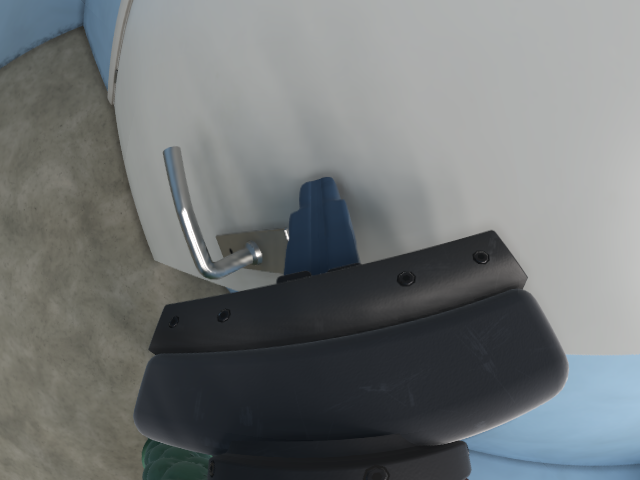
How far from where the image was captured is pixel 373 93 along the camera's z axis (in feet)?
0.366

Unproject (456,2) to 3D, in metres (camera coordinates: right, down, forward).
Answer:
(0.058, -0.102, 0.064)

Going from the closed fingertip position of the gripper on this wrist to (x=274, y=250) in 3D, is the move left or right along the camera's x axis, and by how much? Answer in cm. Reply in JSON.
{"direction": "left", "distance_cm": 3.9}

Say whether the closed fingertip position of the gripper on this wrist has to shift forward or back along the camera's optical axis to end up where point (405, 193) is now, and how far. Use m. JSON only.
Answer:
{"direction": "back", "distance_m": 0.028}

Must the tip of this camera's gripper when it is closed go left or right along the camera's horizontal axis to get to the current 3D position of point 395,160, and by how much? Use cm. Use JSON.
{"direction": "right", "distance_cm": 3.7}

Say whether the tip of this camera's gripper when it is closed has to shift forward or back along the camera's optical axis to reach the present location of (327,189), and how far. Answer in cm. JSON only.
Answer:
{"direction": "back", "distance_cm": 2.1}

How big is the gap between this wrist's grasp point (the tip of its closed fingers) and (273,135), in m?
0.062

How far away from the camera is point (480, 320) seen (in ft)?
0.143

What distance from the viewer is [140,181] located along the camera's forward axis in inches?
25.02

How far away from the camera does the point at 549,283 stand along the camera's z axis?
8.3 cm

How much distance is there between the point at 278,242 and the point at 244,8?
201mm

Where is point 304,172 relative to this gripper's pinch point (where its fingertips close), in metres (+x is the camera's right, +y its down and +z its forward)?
(-0.011, -0.017, 0.015)

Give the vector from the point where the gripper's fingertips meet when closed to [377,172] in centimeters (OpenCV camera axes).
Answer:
(3.0, -0.8, -2.1)

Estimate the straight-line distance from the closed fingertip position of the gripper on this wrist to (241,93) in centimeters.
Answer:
11.5

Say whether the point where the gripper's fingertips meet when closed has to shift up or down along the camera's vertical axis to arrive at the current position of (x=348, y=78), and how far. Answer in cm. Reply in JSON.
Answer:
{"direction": "up", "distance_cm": 5.8}

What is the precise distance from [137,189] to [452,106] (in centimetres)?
96.0

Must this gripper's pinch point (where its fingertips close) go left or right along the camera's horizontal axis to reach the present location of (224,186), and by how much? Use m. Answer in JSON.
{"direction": "left", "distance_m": 0.100}

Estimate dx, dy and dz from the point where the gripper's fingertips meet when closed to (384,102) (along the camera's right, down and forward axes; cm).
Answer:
(3.1, -4.0, -4.0)

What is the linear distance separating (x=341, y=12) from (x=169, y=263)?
0.767m

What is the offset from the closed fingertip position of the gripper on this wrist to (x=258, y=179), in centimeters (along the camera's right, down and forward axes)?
(-5.1, -2.2, 5.3)
